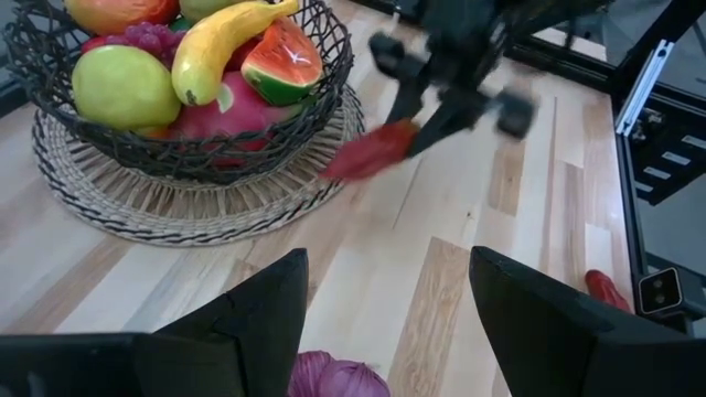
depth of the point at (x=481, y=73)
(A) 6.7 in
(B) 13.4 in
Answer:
B
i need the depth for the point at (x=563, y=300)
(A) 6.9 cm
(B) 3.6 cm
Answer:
A
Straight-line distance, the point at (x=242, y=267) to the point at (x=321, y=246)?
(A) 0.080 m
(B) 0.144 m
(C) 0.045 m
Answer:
A
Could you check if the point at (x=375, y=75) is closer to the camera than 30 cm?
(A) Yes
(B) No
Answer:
B
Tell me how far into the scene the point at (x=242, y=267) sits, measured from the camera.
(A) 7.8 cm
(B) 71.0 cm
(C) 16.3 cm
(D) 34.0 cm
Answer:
D
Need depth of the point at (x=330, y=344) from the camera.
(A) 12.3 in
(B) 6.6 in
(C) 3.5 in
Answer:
A
